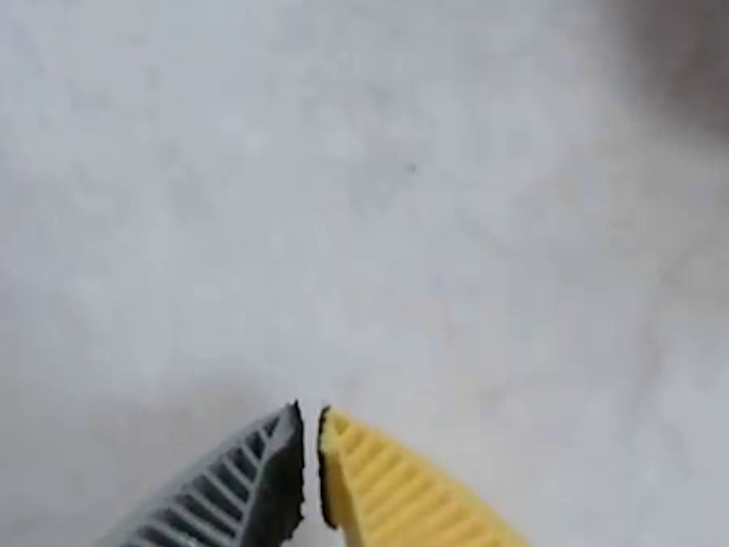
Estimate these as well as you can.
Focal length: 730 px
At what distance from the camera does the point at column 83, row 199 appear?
Approximately 16.3 centimetres.
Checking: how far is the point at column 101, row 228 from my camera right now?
The point at column 101, row 228 sits about 16.2 centimetres away.
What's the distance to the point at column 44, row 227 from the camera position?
Roughly 16.3 centimetres from the viewpoint.
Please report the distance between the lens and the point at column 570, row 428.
Approximately 14.9 centimetres.
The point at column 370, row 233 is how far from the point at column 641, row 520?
Just about 7.9 centimetres.
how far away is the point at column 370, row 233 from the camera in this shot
That's 15.8 centimetres.
